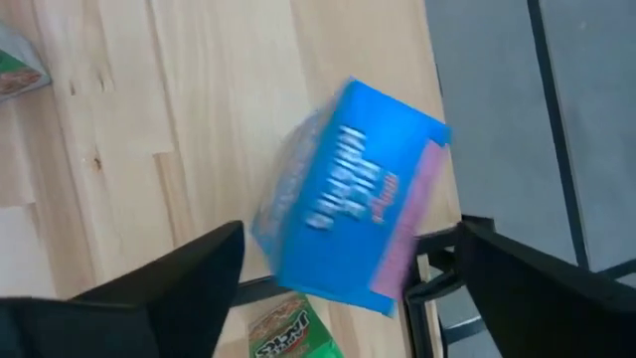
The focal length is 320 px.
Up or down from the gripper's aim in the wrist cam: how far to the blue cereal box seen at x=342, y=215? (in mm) up: 12
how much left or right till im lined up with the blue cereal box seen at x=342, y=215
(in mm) left: 4
